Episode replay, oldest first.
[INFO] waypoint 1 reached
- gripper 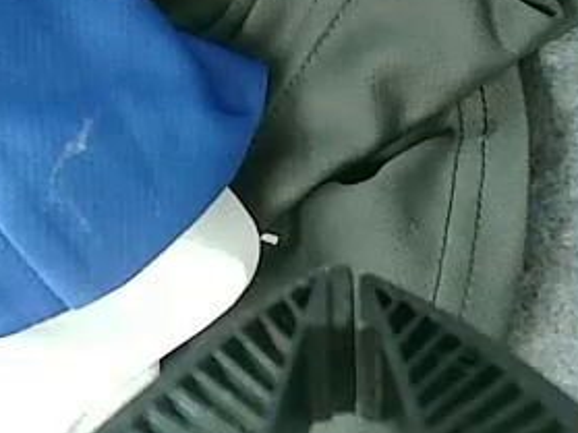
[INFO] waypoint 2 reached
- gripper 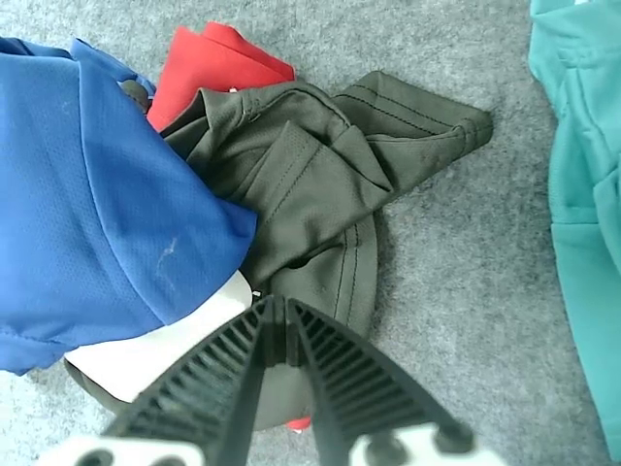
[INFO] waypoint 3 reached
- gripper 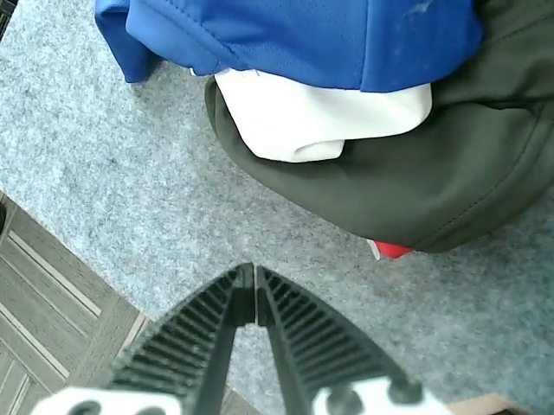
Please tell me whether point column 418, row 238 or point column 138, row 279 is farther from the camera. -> Point column 138, row 279
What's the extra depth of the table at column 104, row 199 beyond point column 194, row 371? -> 20 centimeters
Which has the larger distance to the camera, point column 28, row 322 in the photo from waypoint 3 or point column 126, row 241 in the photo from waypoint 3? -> Point column 28, row 322 in the photo from waypoint 3
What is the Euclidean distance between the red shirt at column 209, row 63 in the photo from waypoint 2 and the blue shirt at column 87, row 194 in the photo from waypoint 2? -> 9 centimeters
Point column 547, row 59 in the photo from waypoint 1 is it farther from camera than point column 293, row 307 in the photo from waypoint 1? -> Yes
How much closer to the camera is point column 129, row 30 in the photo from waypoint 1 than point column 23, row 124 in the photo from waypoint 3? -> 13 centimeters
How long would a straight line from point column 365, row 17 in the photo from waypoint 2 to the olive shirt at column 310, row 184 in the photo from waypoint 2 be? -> 11 centimeters
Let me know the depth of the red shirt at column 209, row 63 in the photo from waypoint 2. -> 21 centimeters
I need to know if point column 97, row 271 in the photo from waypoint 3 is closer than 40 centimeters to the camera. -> Yes
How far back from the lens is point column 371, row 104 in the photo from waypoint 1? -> 21 centimeters
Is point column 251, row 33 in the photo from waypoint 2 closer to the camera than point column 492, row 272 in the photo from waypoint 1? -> No
